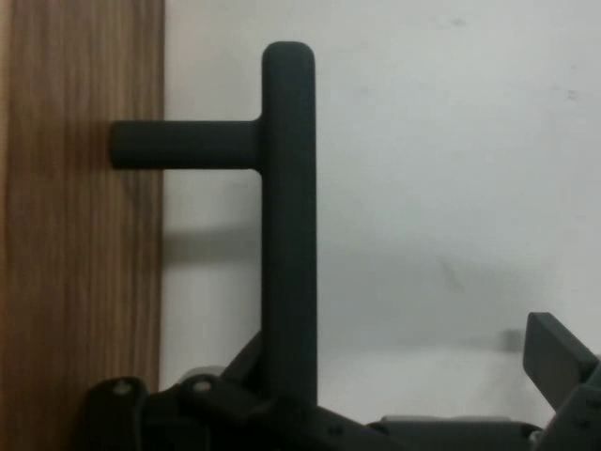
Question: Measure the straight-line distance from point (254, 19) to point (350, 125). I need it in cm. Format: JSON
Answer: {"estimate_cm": 5.6}

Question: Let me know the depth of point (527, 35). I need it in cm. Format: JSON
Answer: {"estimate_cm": 21.5}

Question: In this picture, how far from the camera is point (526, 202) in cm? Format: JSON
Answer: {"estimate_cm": 21.2}

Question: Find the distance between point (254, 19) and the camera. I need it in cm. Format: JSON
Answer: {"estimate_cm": 22.1}

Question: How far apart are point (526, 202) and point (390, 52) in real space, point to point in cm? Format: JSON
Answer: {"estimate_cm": 7.6}

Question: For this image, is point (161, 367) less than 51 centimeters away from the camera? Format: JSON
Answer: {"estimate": true}

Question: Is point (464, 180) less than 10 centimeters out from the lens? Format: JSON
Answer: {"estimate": false}

